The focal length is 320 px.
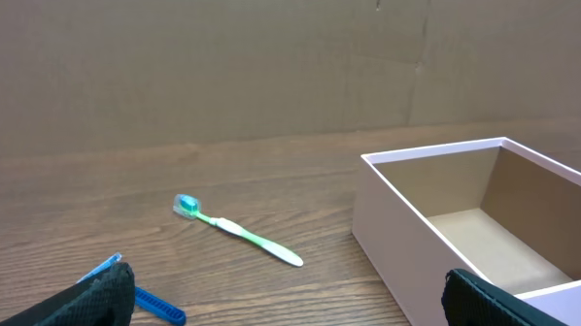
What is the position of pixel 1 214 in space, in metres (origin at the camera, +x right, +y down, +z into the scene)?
(-0.376, 0.068, 0.407)

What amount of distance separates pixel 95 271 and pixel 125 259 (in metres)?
0.036

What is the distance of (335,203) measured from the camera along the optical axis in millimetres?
426

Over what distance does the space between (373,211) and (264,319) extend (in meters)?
0.143

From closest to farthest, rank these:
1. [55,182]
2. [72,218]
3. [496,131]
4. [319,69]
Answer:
1. [72,218]
2. [55,182]
3. [319,69]
4. [496,131]

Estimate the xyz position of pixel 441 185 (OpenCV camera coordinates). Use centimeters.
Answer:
(17.9, 2.7, 37.2)

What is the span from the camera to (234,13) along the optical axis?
51.3 cm

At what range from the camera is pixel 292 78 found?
0.579m

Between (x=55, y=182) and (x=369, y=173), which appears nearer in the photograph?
(x=369, y=173)

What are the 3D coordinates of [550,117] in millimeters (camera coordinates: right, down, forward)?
(598, -104, 716)

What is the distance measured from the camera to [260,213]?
40.8cm

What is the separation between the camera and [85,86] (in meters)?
0.524

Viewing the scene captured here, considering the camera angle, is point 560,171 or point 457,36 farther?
point 457,36

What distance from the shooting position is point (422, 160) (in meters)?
0.346

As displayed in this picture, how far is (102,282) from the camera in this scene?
0.080 meters

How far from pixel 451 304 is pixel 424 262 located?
0.160 metres

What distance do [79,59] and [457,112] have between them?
0.719m

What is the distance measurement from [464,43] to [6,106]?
2.691 ft

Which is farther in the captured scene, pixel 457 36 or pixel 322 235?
pixel 457 36

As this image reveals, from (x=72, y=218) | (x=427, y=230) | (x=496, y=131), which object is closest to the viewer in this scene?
(x=427, y=230)

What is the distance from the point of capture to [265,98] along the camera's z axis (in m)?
0.588

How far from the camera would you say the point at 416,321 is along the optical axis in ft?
0.844

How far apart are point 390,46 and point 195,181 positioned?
1.386 ft
